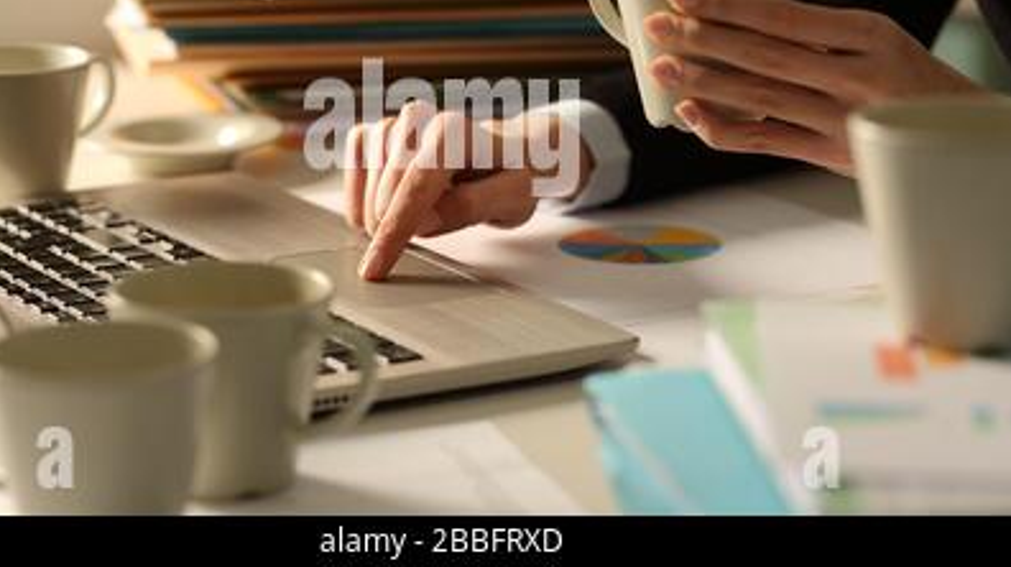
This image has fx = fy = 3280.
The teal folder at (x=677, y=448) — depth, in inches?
Approx. 51.5 inches.
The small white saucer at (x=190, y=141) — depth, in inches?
Approx. 74.5 inches.
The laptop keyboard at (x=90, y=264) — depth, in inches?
Approx. 64.1 inches.
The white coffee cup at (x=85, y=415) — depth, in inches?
Approx. 50.1 inches.
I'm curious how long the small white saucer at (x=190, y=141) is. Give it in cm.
Approx. 10.4 centimetres.
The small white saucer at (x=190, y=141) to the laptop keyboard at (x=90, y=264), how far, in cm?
Approx. 27.2 centimetres.
